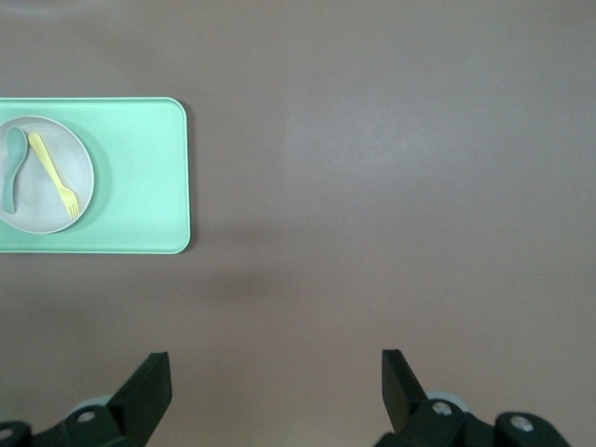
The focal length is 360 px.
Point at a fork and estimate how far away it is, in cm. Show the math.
Location: (69, 199)
Edge pixels: (32, 133), (78, 215)
Span in the image = √((78 - 32)² + (215 - 133)²) = 94 px
Real span ≈ 15.8 cm
Distance = focal length × real span / span in the image = 360 × 15.8 / 94 = 60.5 cm
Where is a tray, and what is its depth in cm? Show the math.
Location: (133, 137)
Edge pixels: (95, 99), (95, 252)
Span in the image = 252 - 99 = 153 px
Real span ≈ 26.6 cm
Distance = focal length × real span / span in the image = 360 × 26.6 / 153 = 62.6 cm
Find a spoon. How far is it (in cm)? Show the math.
Location: (17, 144)
Edge pixels: (11, 213), (18, 128)
Span in the image = √((18 - 11)² + (213 - 128)²) = 85 px
Real span ≈ 14.9 cm
Distance = focal length × real span / span in the image = 360 × 14.9 / 85 = 63.1 cm
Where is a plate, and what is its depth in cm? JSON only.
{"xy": [42, 214], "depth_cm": 63.2}
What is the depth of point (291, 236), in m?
0.62
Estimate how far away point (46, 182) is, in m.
0.62
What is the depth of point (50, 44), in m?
0.60
